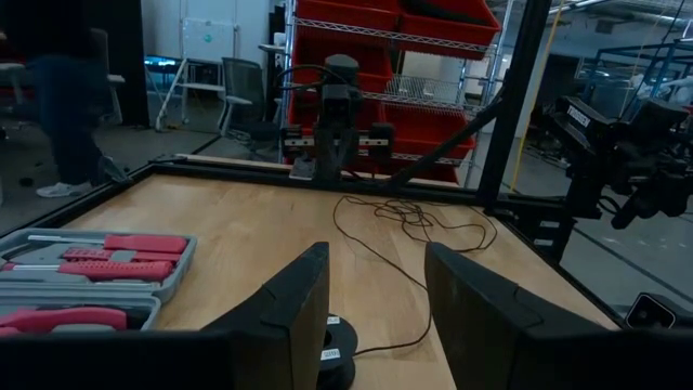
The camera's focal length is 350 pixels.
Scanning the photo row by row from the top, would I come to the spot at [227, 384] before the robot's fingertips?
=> No
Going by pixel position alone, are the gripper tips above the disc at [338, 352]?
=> Yes
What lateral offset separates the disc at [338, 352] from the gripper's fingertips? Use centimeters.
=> Left: 1.9 centimeters
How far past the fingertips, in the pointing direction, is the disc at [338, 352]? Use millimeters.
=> 125 millimeters
